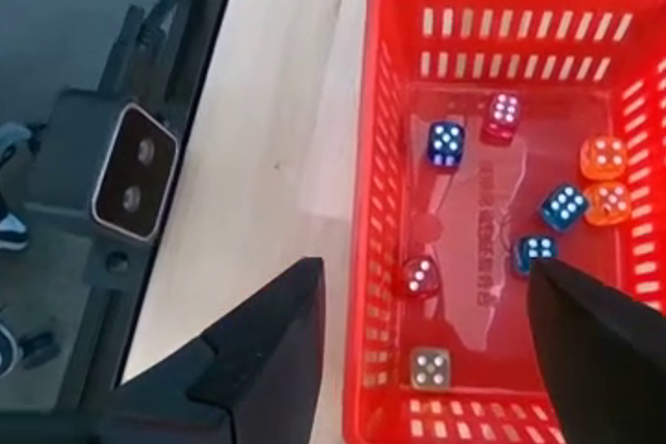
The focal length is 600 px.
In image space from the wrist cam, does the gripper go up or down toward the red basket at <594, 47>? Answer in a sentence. Nudge it up.
